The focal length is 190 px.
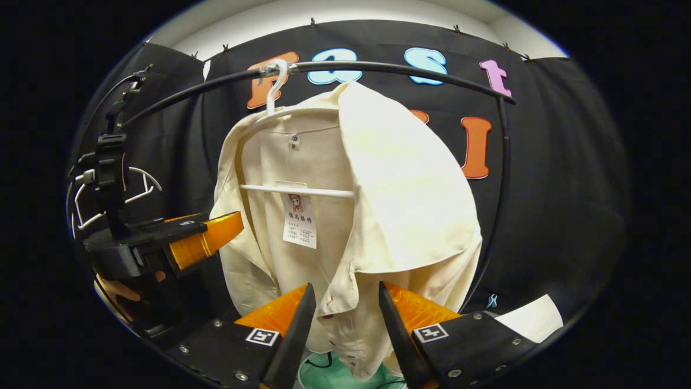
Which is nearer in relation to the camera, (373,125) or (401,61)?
(373,125)

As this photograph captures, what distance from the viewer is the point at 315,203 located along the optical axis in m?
0.216

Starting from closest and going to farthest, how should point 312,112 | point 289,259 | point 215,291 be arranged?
1. point 312,112
2. point 289,259
3. point 215,291

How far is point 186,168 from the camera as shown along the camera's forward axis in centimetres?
72.6

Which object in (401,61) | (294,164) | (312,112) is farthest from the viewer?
(401,61)

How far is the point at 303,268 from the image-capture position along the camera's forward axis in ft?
0.859

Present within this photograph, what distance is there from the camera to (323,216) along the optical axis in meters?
0.218

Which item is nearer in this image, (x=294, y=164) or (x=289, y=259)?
(x=294, y=164)

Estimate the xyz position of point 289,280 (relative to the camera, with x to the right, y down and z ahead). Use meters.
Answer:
(-0.091, 0.158, 0.268)

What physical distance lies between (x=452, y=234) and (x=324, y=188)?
13.5 centimetres

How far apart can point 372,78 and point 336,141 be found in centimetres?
74.0

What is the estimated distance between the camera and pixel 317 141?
0.188 m

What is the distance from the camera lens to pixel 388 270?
0.107 m

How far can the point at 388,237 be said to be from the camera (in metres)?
0.112

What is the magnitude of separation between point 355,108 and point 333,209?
0.396 ft

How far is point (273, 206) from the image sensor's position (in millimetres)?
254

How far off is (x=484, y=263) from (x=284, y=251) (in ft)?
1.515

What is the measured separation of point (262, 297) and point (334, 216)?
331 mm

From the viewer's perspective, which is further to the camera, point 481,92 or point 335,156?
point 481,92

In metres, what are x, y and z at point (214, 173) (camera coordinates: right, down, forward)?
(-0.650, -0.121, 0.766)

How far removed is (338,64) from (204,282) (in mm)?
1322

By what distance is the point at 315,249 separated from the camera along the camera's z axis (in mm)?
245

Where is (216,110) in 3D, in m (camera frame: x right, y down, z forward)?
(-0.687, -0.515, 0.737)
